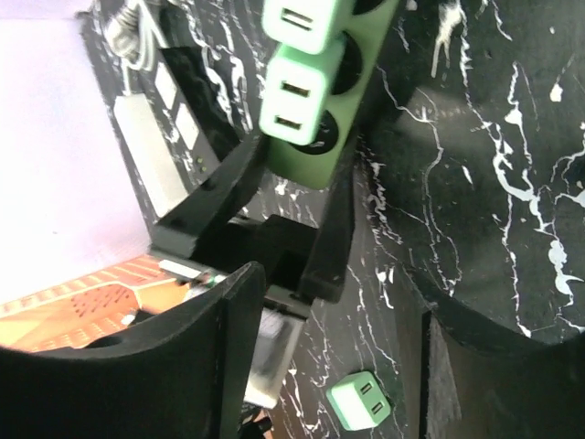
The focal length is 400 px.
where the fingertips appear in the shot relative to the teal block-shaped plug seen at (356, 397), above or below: Above.
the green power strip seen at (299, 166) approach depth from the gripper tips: 11 cm.
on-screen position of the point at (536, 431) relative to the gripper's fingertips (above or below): Below.
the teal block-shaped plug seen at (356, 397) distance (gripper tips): 22 cm.
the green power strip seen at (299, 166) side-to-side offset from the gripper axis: Left by 2 cm.
